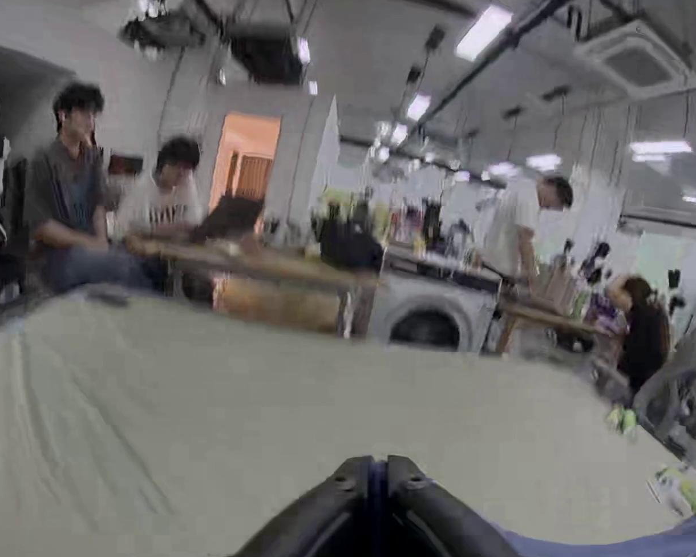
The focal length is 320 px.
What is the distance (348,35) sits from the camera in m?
6.067

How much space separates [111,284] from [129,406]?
76.7cm

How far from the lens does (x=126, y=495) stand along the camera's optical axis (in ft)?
1.009

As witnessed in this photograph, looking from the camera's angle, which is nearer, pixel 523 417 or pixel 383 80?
pixel 523 417

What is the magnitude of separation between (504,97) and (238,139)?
6.749 m

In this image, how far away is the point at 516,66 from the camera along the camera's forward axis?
570.3cm

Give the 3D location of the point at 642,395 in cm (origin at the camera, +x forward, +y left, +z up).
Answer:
(98.3, -132.1, -48.5)

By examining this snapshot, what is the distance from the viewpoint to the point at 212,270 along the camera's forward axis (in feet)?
4.416

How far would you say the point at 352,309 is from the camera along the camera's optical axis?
59.94 inches

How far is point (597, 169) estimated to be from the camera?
5.222 m

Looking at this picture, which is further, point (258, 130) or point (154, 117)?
point (258, 130)

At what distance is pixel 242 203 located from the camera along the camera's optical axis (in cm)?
138.6

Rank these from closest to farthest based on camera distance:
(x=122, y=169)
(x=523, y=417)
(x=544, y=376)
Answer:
(x=523, y=417) < (x=544, y=376) < (x=122, y=169)

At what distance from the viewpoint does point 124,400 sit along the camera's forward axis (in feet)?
1.608

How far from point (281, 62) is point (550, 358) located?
592.9 centimetres

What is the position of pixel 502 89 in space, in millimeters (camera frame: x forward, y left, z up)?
(6917, -3815, 4990)

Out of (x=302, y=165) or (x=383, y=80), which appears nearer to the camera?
(x=302, y=165)

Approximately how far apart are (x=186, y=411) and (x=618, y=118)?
8.315 meters

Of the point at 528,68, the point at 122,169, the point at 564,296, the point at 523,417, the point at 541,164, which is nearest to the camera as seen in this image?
the point at 523,417

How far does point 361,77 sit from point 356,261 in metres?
7.775

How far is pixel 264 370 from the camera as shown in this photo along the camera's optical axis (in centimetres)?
75.4

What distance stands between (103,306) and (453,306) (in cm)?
139.6

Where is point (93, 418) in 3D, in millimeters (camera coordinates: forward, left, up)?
(416, 446, -222)
